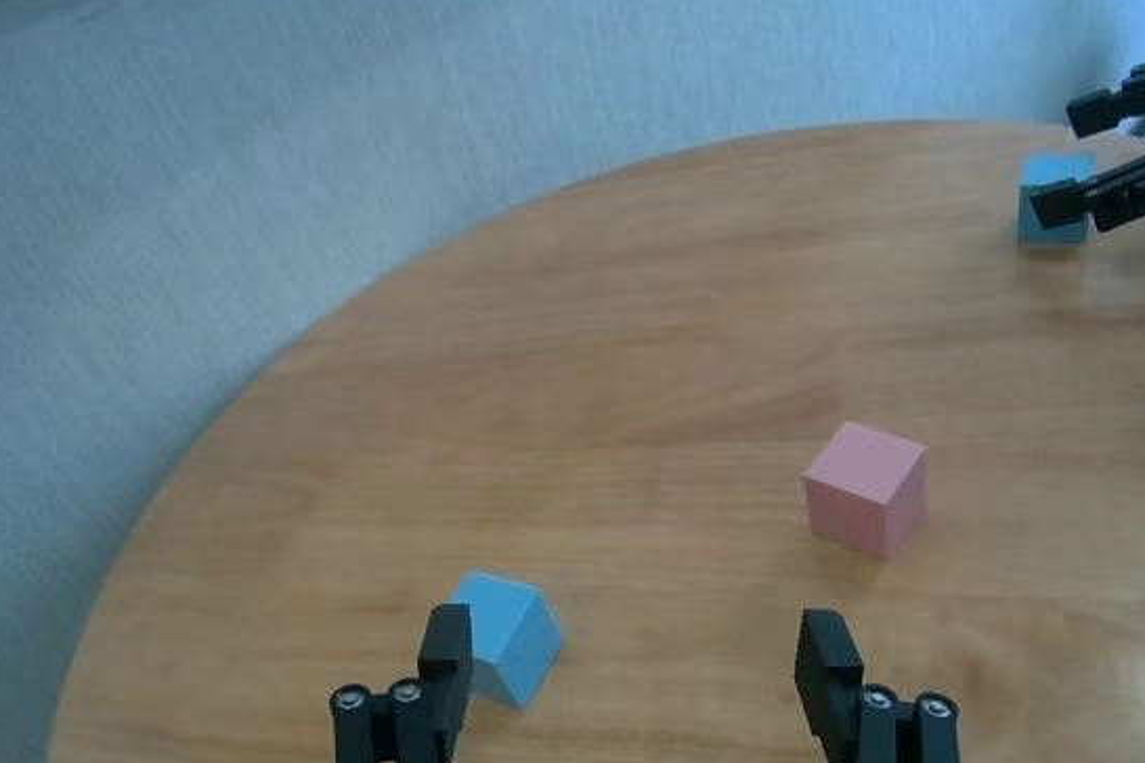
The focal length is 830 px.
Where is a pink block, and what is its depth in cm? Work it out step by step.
Pixel: (867, 483)
Endpoints: (849, 544), (885, 434)
Size in the image = √((885 - 849)² + (544 - 434)²) = 116 px
Physical size ≈ 4.0 cm
Depth = focal length · physical size / size in the image = 830 · 4.0 / 116 = 28.6 cm
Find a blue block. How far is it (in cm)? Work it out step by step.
Pixel: (516, 634)
Endpoints: (496, 575), (527, 703)
Size in the image = √((527 - 496)² + (703 - 575)²) = 132 px
Physical size ≈ 4.4 cm
Depth = focal length · physical size / size in the image = 830 · 4.4 / 132 = 27.7 cm
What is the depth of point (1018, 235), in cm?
39.8
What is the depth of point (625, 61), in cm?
66.9
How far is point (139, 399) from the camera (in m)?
0.473
